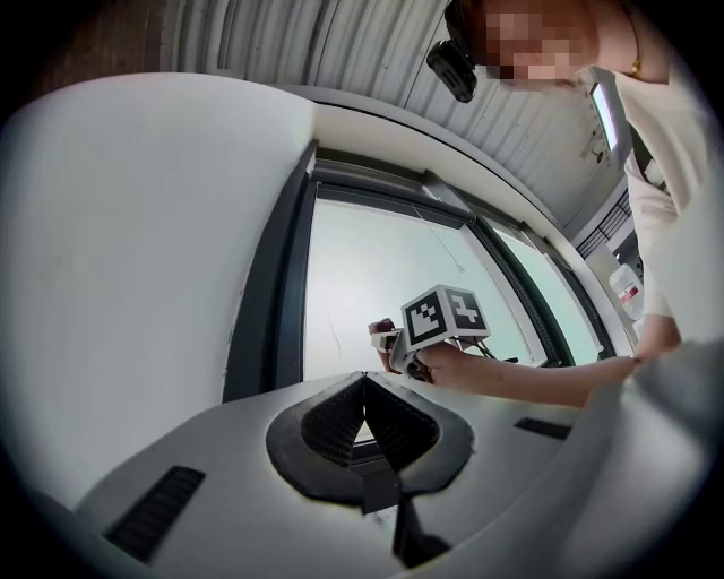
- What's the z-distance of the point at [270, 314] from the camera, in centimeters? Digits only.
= 22.0
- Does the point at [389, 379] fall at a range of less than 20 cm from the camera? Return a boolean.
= True
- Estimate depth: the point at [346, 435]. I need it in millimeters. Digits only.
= 82
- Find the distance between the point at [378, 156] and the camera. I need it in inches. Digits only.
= 44.2
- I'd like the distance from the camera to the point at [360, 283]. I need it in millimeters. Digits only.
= 441
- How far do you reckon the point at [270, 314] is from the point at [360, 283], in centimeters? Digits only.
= 25.7
